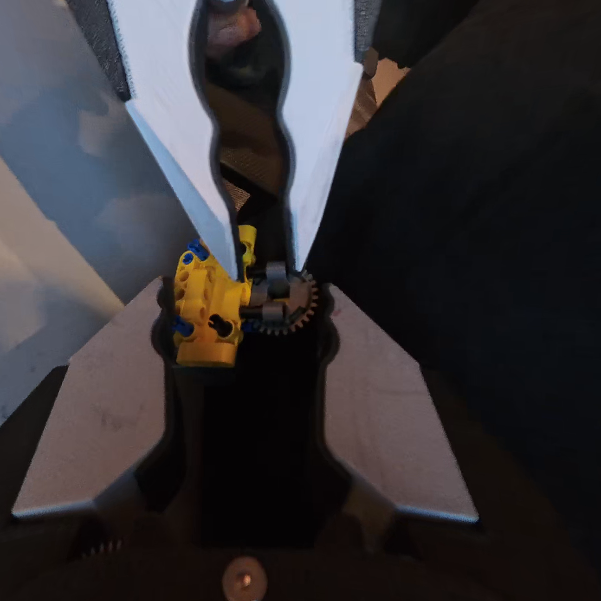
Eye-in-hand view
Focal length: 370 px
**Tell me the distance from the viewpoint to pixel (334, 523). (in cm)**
approx. 5.9 cm

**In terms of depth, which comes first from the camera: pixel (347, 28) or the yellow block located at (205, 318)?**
pixel (347, 28)

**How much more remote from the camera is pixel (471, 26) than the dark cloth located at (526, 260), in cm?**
approx. 5.3 cm

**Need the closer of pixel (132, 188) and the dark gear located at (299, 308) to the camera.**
the dark gear located at (299, 308)

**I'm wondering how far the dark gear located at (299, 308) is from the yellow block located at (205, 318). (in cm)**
approx. 3.4 cm

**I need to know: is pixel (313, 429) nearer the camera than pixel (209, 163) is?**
yep

